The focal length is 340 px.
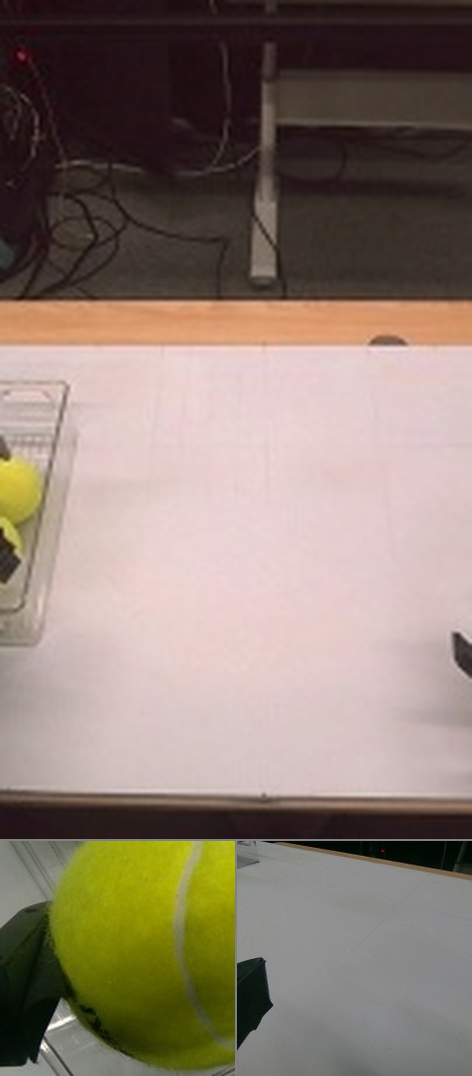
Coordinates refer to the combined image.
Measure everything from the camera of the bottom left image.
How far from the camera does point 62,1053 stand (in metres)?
0.19

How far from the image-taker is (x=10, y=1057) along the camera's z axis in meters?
0.09

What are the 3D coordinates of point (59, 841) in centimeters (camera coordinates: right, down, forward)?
(-2.5, -5.2, 15.4)

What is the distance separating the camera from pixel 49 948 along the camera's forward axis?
0.09 metres

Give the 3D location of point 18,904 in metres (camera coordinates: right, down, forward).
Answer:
(-0.045, -0.025, 0.164)

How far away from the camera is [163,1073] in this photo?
0.19 meters

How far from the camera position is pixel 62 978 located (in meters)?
0.09

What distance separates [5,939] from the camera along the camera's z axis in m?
0.09

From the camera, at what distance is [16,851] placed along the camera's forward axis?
157 millimetres

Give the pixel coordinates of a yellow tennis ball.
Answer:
[183,928]

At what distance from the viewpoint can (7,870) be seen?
15.9 cm
